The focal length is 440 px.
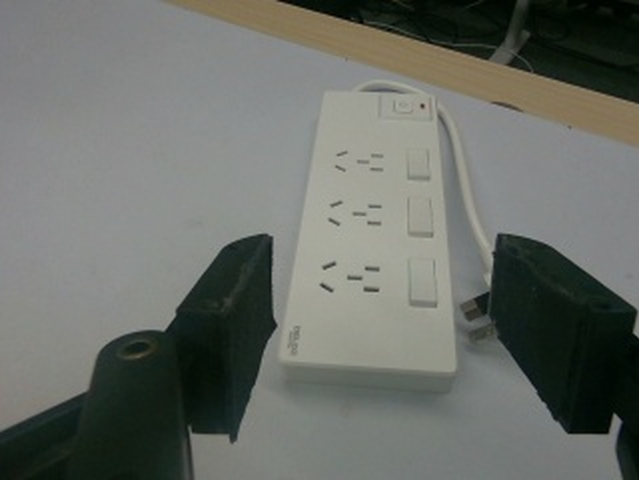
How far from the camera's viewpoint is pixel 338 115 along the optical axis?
1.025 ft

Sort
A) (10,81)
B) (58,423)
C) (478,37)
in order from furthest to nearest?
1. (478,37)
2. (10,81)
3. (58,423)

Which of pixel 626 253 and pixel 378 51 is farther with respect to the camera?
pixel 378 51

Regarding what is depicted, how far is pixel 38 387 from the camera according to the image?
0.230 meters

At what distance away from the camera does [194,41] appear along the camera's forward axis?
42.8 centimetres

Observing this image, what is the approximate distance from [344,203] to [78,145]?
0.727 feet

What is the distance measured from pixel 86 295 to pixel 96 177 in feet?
0.330

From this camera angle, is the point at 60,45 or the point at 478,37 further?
the point at 478,37

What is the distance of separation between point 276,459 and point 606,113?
0.389m

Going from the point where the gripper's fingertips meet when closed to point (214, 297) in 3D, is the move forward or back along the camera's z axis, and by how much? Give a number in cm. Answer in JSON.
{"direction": "back", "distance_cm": 3.7}

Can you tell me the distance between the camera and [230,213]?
294 millimetres

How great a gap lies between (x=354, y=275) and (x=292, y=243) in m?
0.060

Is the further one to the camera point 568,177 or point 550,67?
point 550,67

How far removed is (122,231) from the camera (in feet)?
0.948

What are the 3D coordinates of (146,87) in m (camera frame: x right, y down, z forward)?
(-0.150, -0.133, 0.385)

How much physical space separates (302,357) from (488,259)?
11.5cm

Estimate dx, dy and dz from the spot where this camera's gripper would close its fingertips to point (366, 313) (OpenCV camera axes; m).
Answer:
(0.009, 0.030, 0.106)

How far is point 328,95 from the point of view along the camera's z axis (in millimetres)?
327

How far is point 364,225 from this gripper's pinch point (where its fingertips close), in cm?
14.0

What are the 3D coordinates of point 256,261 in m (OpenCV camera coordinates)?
(-0.012, 0.004, 0.088)

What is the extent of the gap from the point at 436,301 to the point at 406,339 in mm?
26

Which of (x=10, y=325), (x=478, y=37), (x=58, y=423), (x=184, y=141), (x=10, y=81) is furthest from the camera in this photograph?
(x=478, y=37)

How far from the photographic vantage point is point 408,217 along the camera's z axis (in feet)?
0.823

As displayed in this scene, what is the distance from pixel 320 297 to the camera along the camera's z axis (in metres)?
0.225

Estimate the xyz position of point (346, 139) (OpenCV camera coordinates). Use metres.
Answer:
(0.019, -0.069, 0.296)

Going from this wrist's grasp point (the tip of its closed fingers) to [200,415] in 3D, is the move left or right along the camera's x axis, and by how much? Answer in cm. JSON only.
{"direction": "left", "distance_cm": 3.5}

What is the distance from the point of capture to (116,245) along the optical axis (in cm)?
28.2
